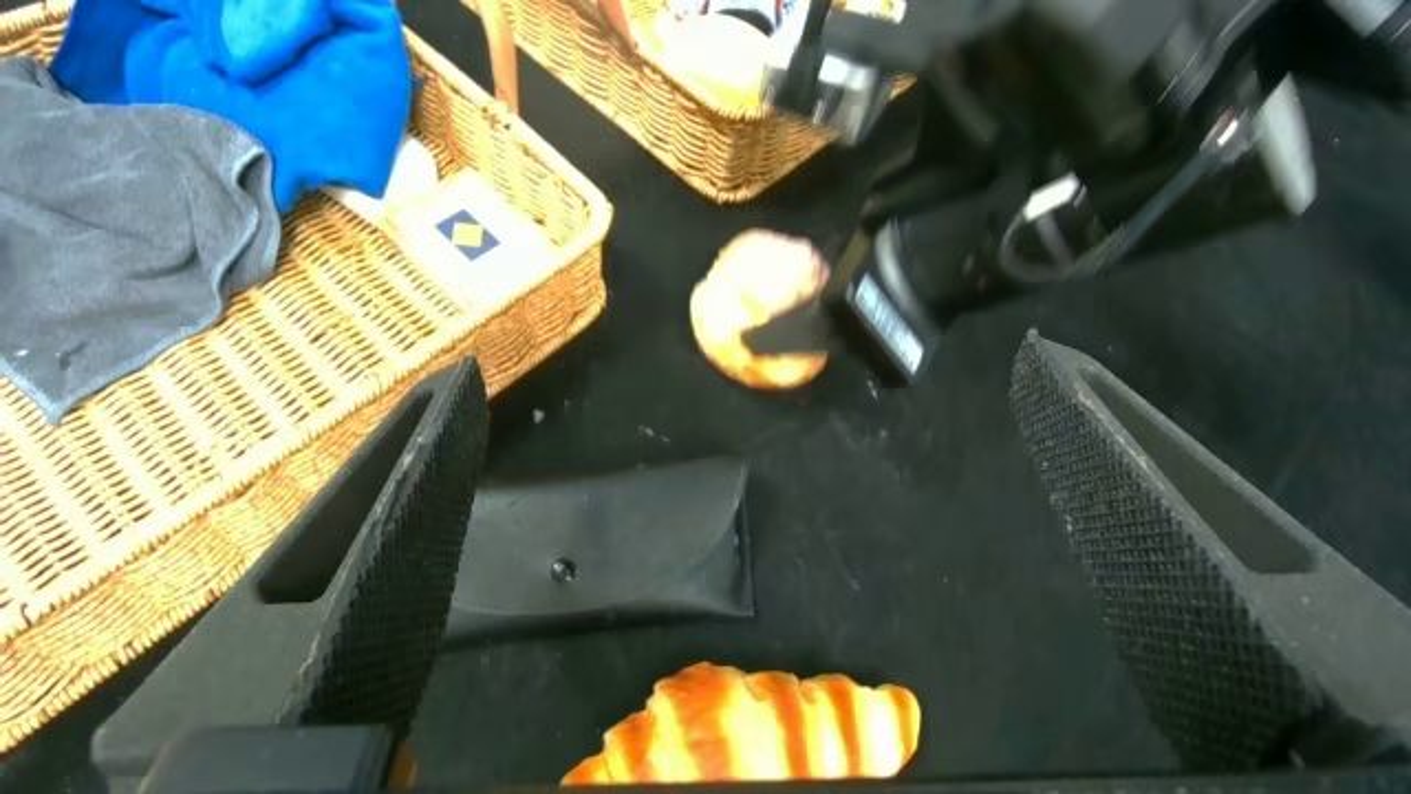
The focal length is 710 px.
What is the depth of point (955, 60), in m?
0.212
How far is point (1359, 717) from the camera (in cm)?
6.1
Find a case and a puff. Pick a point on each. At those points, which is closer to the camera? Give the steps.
Case: pixel (596, 567), depth ~ 29.4 cm
Puff: pixel (759, 309), depth ~ 33.4 cm
Comparison: 29.4 < 33.4
Answer: case
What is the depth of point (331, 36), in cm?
35.7
